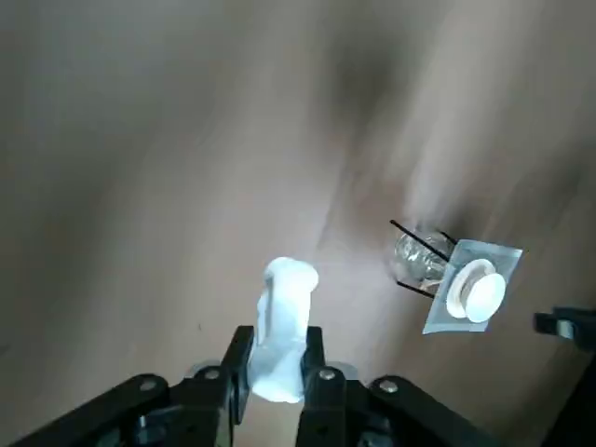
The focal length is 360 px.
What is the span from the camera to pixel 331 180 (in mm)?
466

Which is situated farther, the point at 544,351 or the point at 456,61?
the point at 544,351

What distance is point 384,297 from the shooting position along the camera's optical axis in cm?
57.2

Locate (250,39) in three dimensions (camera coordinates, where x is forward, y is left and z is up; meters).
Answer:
(0.372, 0.051, 0.196)

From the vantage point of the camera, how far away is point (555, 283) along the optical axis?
30.25 inches

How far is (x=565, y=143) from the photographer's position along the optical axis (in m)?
0.632

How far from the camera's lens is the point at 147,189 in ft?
1.243

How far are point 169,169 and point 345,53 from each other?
0.788 feet

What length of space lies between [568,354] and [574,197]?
45.4cm

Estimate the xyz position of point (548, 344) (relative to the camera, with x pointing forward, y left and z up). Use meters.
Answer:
(0.845, -0.589, -0.273)

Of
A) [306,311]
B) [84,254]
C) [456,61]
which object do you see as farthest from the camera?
[456,61]

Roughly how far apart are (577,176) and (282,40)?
0.626 m

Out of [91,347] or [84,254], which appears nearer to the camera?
[84,254]

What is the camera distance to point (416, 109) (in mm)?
484

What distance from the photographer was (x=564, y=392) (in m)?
0.973

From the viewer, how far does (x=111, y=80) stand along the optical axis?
33.5cm

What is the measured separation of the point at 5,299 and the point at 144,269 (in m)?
0.131

